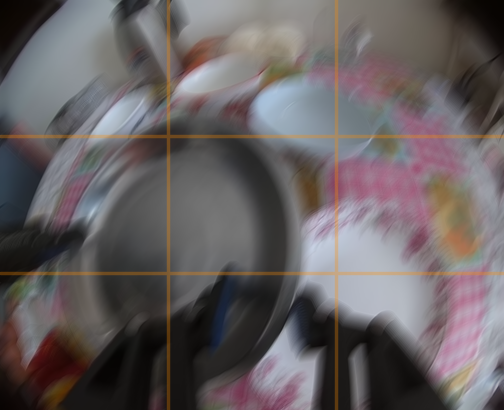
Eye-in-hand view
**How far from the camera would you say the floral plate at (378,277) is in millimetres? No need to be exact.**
134 mm

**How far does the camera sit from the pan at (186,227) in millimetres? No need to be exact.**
156 mm

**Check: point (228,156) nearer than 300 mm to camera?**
yes

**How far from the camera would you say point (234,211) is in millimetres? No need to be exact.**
148 mm

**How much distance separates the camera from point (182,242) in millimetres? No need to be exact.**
152 mm

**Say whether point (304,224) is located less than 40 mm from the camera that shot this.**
no

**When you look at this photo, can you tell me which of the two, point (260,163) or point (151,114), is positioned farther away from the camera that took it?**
point (151,114)

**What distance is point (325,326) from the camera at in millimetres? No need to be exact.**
67 mm

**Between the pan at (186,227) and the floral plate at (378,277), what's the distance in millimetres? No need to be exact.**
168 mm

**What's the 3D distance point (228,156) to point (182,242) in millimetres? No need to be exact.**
82 mm

